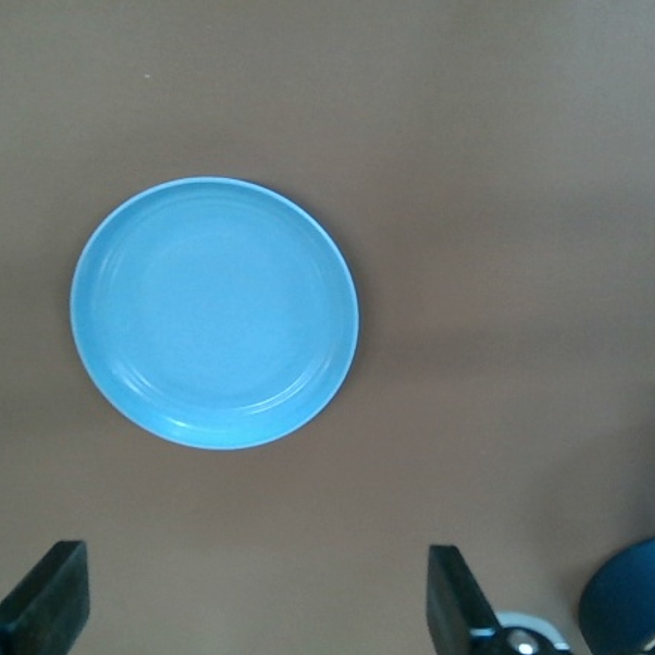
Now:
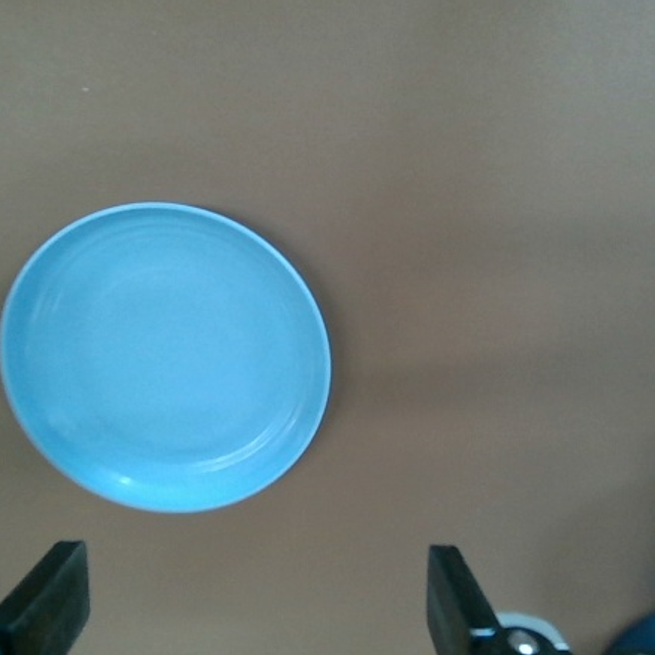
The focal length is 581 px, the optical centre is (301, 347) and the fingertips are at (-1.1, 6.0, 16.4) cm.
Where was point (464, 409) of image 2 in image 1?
[471, 363]
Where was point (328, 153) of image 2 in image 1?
[358, 134]
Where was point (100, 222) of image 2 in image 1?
[161, 194]
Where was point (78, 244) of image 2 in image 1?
[139, 214]
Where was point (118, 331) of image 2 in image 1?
[172, 291]
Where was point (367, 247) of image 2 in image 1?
[391, 218]
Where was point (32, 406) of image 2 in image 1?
[98, 358]
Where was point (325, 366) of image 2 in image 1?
[354, 321]
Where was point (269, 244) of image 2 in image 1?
[307, 214]
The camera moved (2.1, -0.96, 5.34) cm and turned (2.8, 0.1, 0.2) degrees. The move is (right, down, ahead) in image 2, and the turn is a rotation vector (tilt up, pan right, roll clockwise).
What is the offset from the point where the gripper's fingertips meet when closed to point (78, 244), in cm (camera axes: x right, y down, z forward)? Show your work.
In image 1: (139, 214)
Lens distortion: small
Corrected for the turn = (139, 214) rotated by (-2.8, -0.1, -0.2) degrees = (139, 244)
Disparity in x = 139 − 78 = 61 px
Pixels from centre = 139 − 301 = -162 px
Depth = (focal length × move right − pixels from centre × move ahead) / disparity = (581 × 2.1 − (-162) × 5.34) / 61 = (1220.1 − (-865.08)) / 61 = 2085.18 / 61 = 34.2 cm
Right of the camera = (x − centre x) × depth / focal length = (78 − 301) × 34.2 / 581 = -13.1 cm
Down from the camera = (y − centre y) × depth / focal length = (244 − 347) × 34.2 / 581 = -6.1 cm
Offset = (right, down, depth) − fingertips = (-13.1, -6.1, 34.2) − (-1.1, 6.0, 16.4) = (-12.0, -12.1, 17.8) cm
If I closed now, would that point be between the fingertips? no
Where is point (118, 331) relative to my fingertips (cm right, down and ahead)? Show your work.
In image 1: (172, 291)
Lens distortion: small
Corrected for the turn = (172, 291) rotated by (-2.8, -0.1, -0.2) degrees = (171, 320)
Disparity in x = 171 − 118 = 53 px
Pixels from centre = 171 − 301 = -130 px
Depth = (focal length × move right − pixels from centre × move ahead) / disparity = (581 × 2.1 − (-130) × 5.34) / 53 = (1220.1 − (-694.2)) / 53 = 1914.3 / 53 = 36.1 cm
Right of the camera = (x − centre x) × depth / focal length = (118 − 301) × 36.1 / 581 = -11.4 cm
Down from the camera = (y − centre y) × depth / focal length = (331 − 347) × 36.1 / 581 = -1.0 cm
Offset = (right, down, depth) − fingertips = (-11.4, -1.0, 36.1) − (-1.1, 6.0, 16.4) = (-10.3, -7.0, 19.7) cm
If I closed now, would that point be between the fingertips? no
